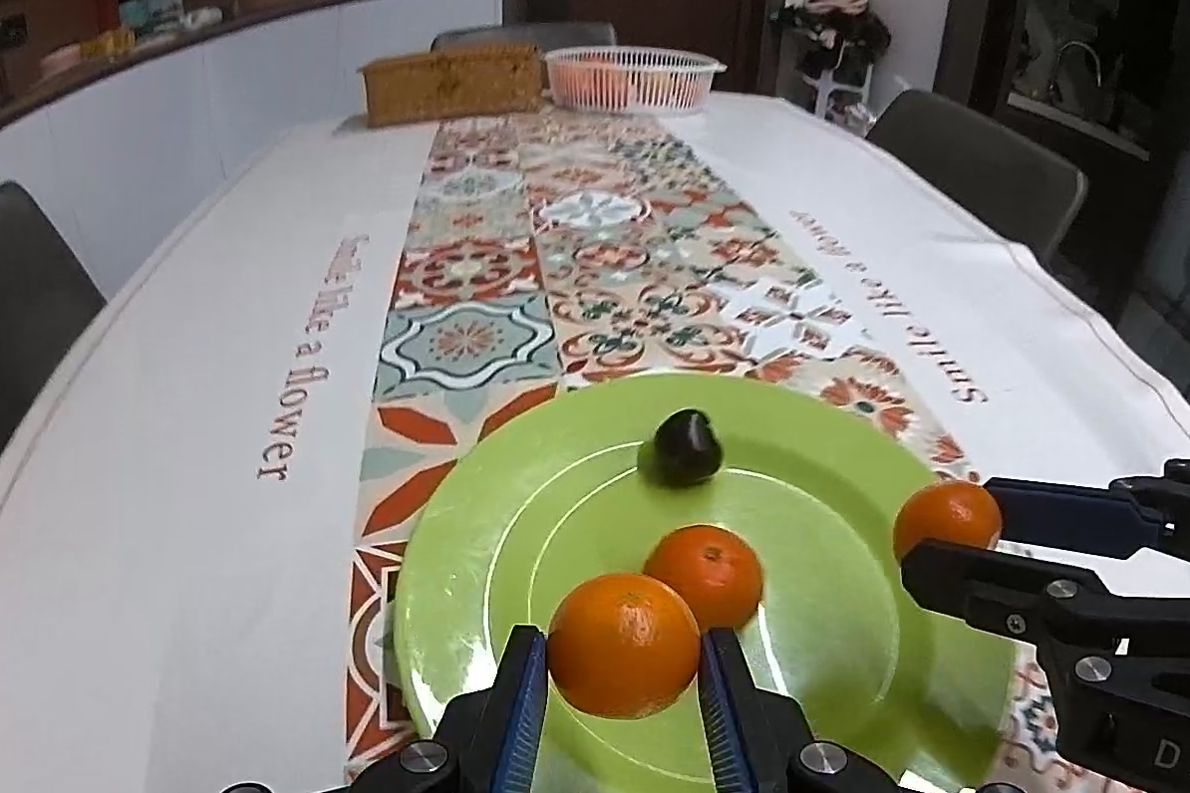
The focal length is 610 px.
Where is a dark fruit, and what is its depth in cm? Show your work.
Location: (684, 448)
Edge pixels: (668, 417), (695, 483)
Apparent span = sqrt((695 - 668)**2 + (483 - 417)**2) = 71 px
Actual span ~ 2.8 cm
Distance = focal length * actual span / apparent span = 610 * 2.8 / 71 = 24.1 cm
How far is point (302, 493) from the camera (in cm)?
24.6
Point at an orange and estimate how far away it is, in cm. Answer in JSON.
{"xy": [624, 647], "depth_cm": 11.0}
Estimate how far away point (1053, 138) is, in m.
1.474
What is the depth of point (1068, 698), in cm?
8.3
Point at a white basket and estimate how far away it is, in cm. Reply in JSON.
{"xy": [634, 79], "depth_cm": 69.3}
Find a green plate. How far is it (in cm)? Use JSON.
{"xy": [838, 667], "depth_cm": 19.4}
